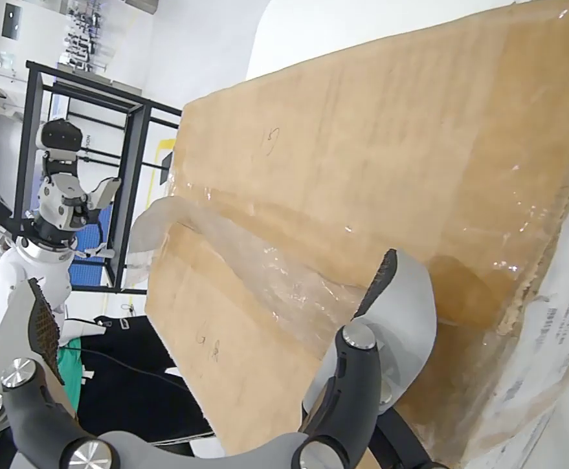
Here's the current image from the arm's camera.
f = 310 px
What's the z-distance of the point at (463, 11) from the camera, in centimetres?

28.4 centimetres

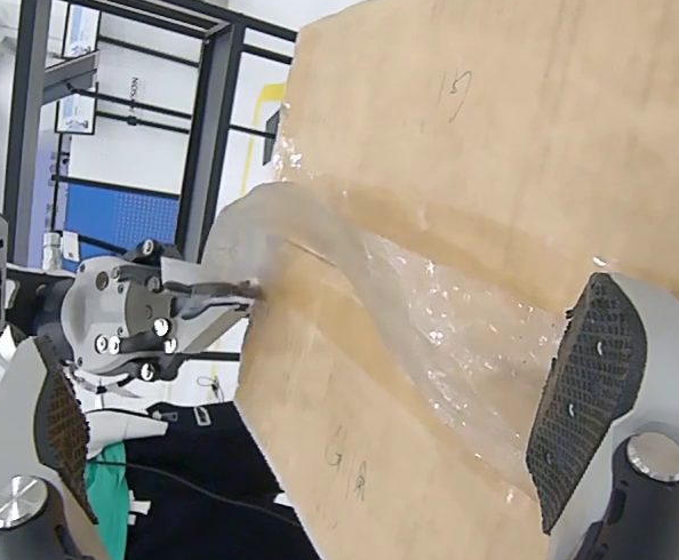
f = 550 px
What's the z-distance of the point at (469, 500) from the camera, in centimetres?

16.0 centimetres

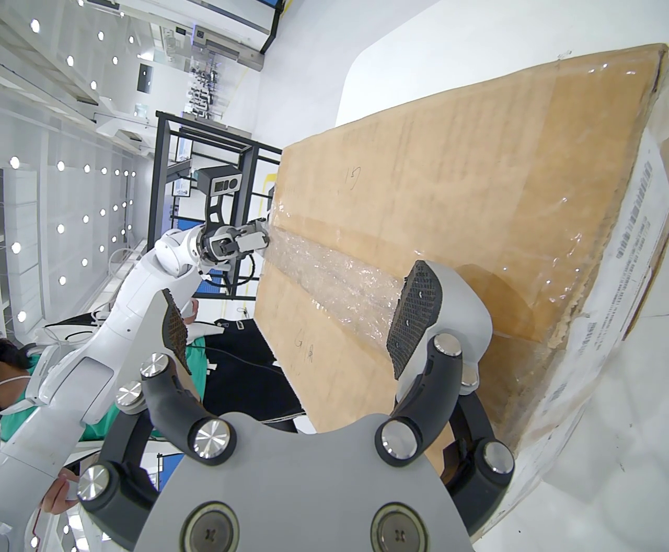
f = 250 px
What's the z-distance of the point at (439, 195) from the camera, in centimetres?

12.9 centimetres

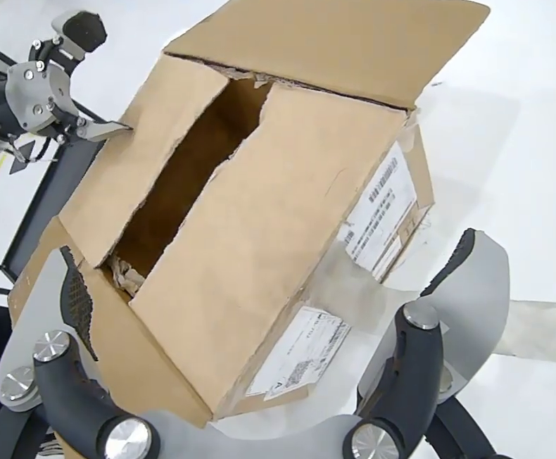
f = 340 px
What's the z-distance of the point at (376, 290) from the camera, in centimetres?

33.9 centimetres

